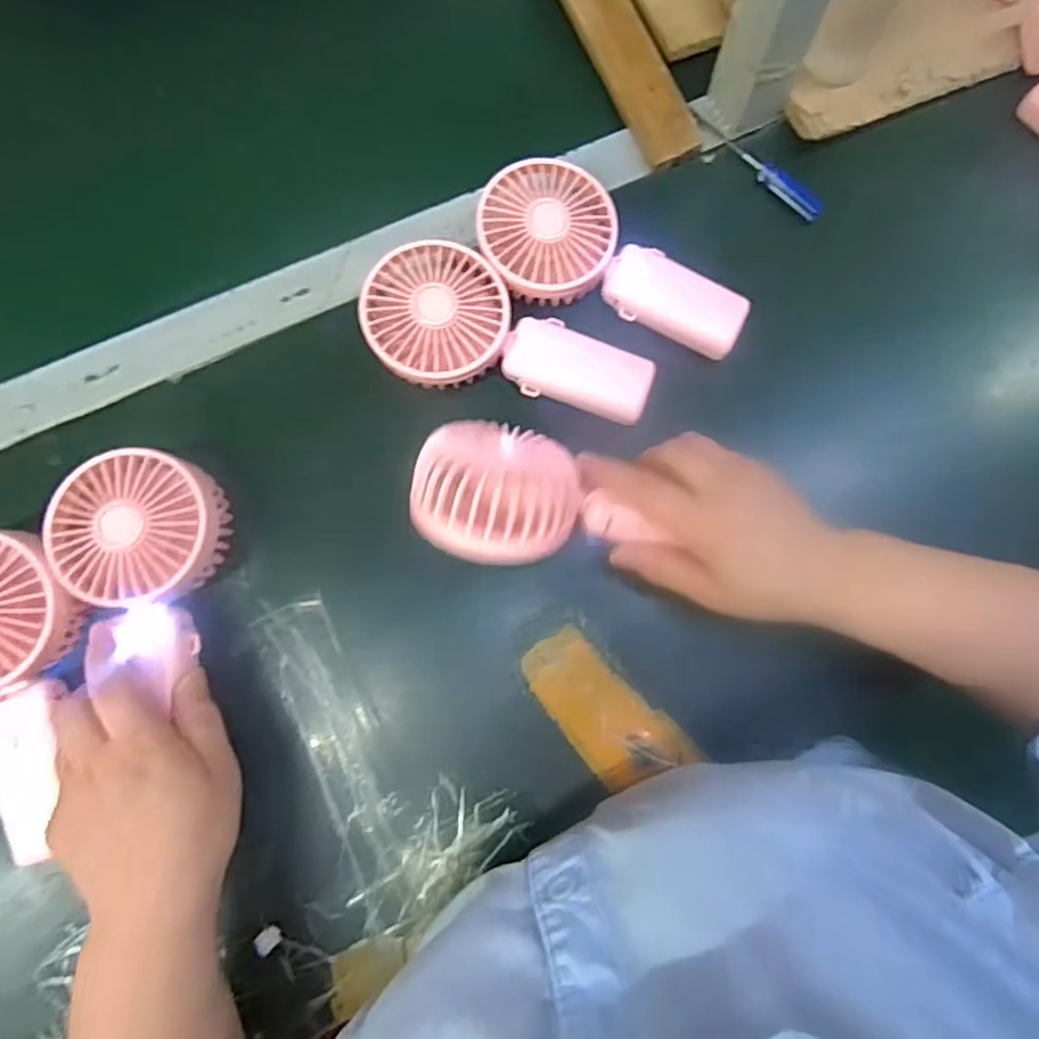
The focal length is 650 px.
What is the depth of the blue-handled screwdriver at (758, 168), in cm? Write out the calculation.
Edges: (689, 108), (820, 215)
Physical span across the view ~ 12.2 cm
Apparent span = sqrt((820 - 689)**2 + (215 - 108)**2) = 169 px
Distance = focal length * physical span / apparent span = 650 * 12.2 / 169 = 46.9 cm
